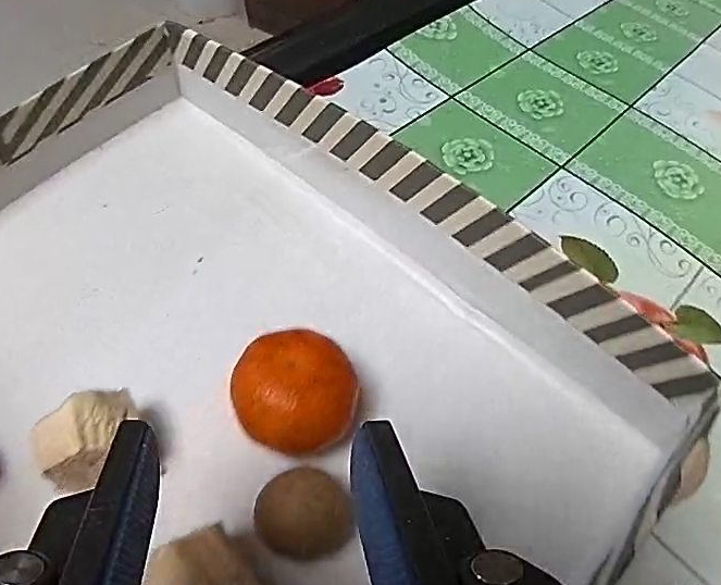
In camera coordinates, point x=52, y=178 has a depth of 228 mm.
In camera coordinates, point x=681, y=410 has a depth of 163 mm.
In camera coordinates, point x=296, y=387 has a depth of 160 mm.
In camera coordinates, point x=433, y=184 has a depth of 190 mm.
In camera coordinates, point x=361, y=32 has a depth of 296 mm.
